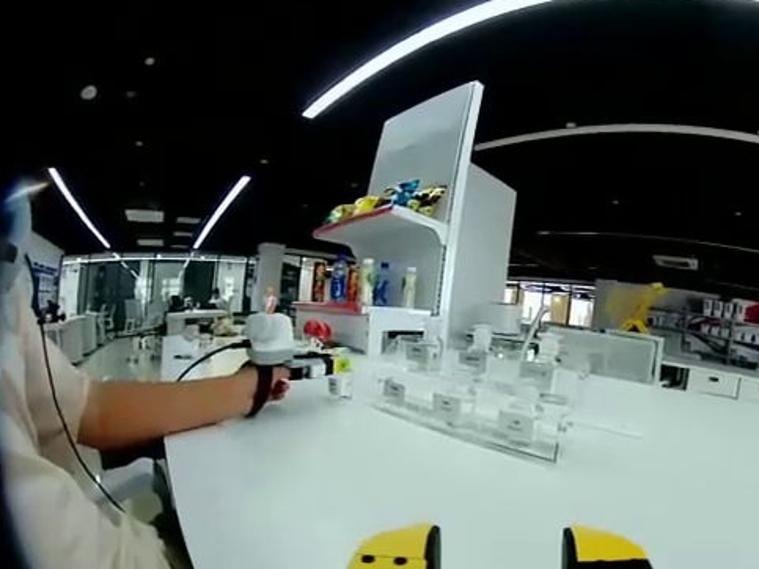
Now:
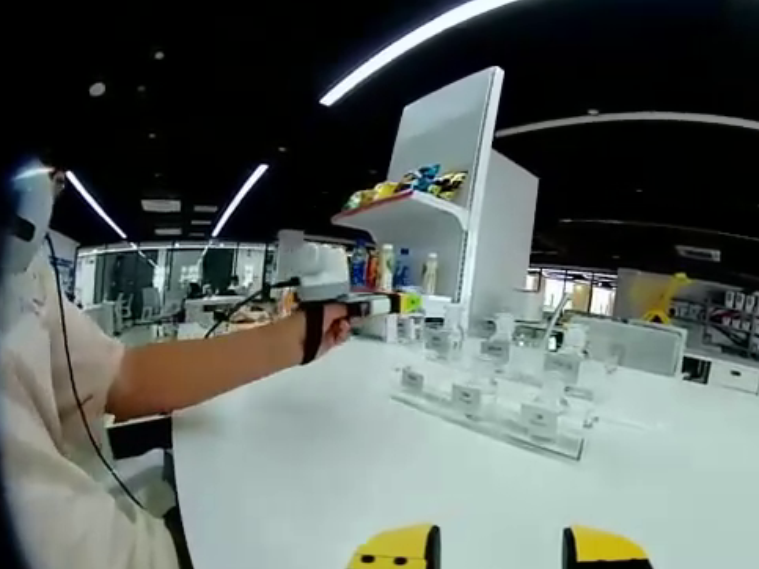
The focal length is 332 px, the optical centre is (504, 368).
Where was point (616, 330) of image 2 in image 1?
[594, 340]
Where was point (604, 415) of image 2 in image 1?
[580, 420]
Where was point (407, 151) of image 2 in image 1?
[388, 166]
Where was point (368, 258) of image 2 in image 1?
[348, 272]
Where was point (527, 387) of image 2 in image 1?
[504, 395]
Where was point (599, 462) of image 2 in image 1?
[577, 465]
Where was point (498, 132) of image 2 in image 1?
[477, 146]
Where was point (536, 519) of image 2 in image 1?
[515, 515]
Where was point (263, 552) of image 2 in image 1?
[258, 549]
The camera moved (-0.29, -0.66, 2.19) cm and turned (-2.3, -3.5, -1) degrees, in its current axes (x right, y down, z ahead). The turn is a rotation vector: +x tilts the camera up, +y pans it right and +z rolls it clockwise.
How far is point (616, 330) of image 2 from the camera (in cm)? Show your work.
Same point in image 1: (594, 340)
Lens distortion: small
Corrected for the turn = (594, 340) rotated by (2.3, 3.5, 1) degrees = (617, 328)
Parallax in y = 328 − 330 = -2 px, too small to triangulate
Estimated depth ≈ 121.9 cm
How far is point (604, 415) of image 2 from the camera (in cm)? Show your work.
Same point in image 1: (580, 420)
Lens distortion: small
Corrected for the turn = (580, 420) rotated by (2.3, 3.5, 1) degrees = (600, 409)
Parallax in y = 409 − 415 = -6 px, too small to triangulate
Estimated depth ≈ 57.0 cm
